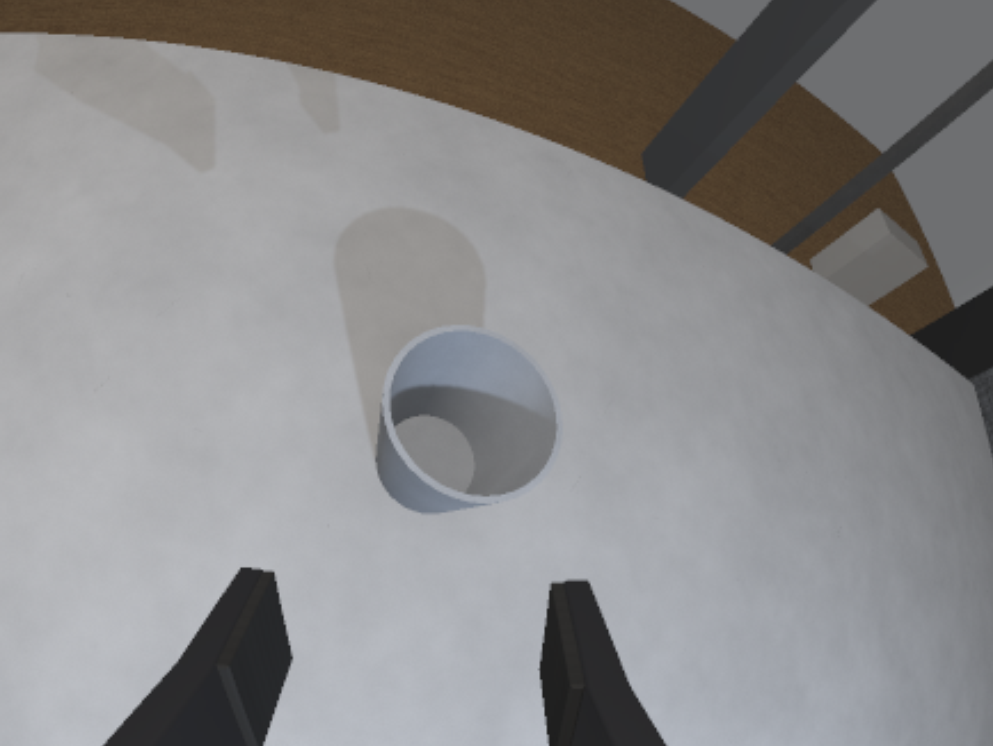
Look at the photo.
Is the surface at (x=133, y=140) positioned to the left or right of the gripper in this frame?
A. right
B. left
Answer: B
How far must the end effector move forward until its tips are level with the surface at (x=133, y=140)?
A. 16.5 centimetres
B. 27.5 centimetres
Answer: B
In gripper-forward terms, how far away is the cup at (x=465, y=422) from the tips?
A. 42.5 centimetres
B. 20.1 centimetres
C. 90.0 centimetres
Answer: B
